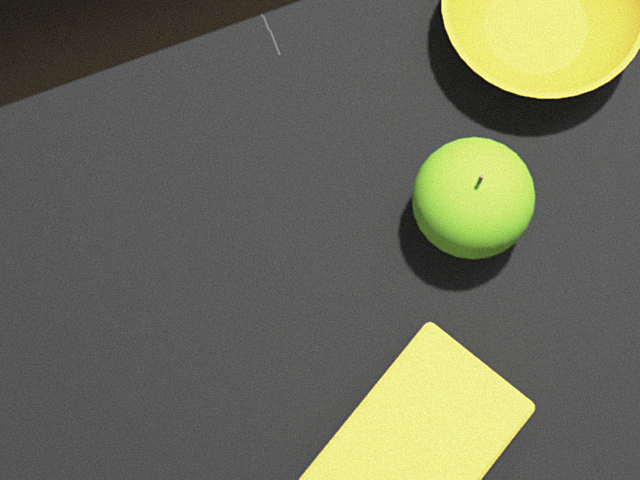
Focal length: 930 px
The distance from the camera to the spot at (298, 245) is 53.1 cm.
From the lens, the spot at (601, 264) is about 52.0 cm away.
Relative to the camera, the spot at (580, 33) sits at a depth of 55.0 cm.
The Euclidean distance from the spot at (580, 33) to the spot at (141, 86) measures 26.3 cm.
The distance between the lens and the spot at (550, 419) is 50.1 cm.
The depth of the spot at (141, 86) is 55.9 cm.
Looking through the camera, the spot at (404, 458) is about 47.4 cm away.
